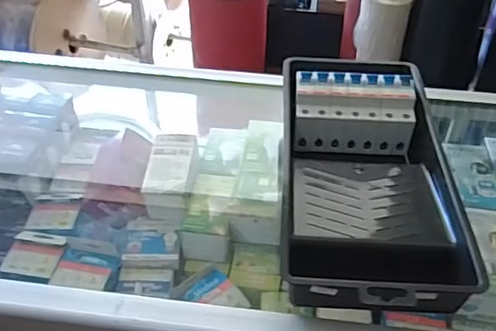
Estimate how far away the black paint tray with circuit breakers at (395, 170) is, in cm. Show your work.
Edges: (384, 62), (384, 310)
Actual span ≈ 23.8 cm
Apparent span = 310 − 62 = 248 px
Focal length ≈ 530 px
Depth = focal length × actual span ÷ apparent span = 530 × 23.8 ÷ 248 = 50.9 cm
